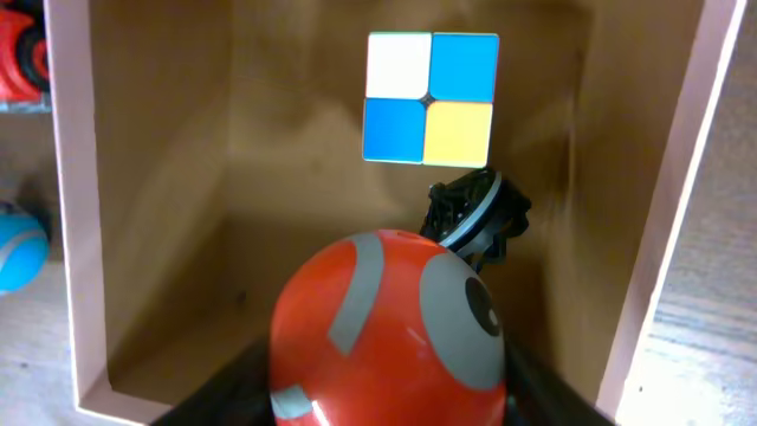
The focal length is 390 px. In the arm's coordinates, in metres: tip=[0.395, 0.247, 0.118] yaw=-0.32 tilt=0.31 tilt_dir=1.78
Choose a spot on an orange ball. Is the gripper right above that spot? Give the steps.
Orange ball: pixel (387, 347)
Going straight down, the gripper lands at: (411, 238)
Gap right in the image ≈ 0.006 m (measured in the arm's xy plane; from this camera angle, the point appears left of the landing spot)
Gap up in the image ≈ 0.016 m (measured in the arm's xy plane; from this camera angle, the point appears below the landing spot)
Image right, in the arm's axes = (cos(yaw), sin(yaw)) = (cos(-0.32), sin(-0.32)) = (0.949, -0.315)
Image up, in the arm's axes = (-sin(yaw), cos(yaw)) = (0.315, 0.949)
Move = gap right × image right + gap up × image up = 0.006 × (0.949, -0.315) + 0.016 × (0.315, 0.949) = (0.011, 0.013) m
Goal = tip + move = (0.395, 0.247) + (0.011, 0.013) = (0.406, 0.260) m
Length of the move = √(0.011² + 0.013²) = 0.017 m
Lined up (within 0.02 m)? 0.017 < 0.02, so yes
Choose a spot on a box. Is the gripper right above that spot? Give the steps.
Box: pixel (219, 179)
Going straight down, the gripper lands at: (411, 238)
Gap right in the image ≈ -0.111 m
Gap up in the image ≈ 0.032 m
Image right, in the arm's axes = (cos(yaw), sin(yaw)) = (cos(-0.32), sin(-0.32)) = (0.949, -0.315)
Image up, in the arm's axes = (-sin(yaw), cos(yaw)) = (0.315, 0.949)
Move = gap right × image right + gap up × image up = -0.111 × (0.949, -0.315) + 0.032 × (0.315, 0.949) = (-0.095, 0.065) m
Goal = tip + move = (0.395, 0.247) + (-0.095, 0.065) = (0.300, 0.312) m
Length of the move = √((-0.095)² + 0.065²) = 0.115 m
Lined up (within 0.02 m)? 0.115 ≥ 0.02, so no
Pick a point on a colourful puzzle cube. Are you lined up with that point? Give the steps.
Colourful puzzle cube: pixel (432, 70)
Going straight down, the gripper lands at: (411, 238)
Gap right in the image ≈ 0.011 m
Gap up in the image ≈ 0.079 m
Image right, in the arm's axes = (cos(yaw), sin(yaw)) = (cos(-0.32), sin(-0.32)) = (0.949, -0.315)
Image up, in the arm's axes = (-sin(yaw), cos(yaw)) = (0.315, 0.949)
Move = gap right × image right + gap up × image up = 0.011 × (0.949, -0.315) + 0.079 × (0.315, 0.949) = (0.035, 0.072) m
Goal = tip + move = (0.395, 0.247) + (0.035, 0.072) = (0.430, 0.319) m
Length of the move = √(0.035² + 0.072²) = 0.080 m
Lined up (within 0.02 m)? 0.080 ≥ 0.02, so no
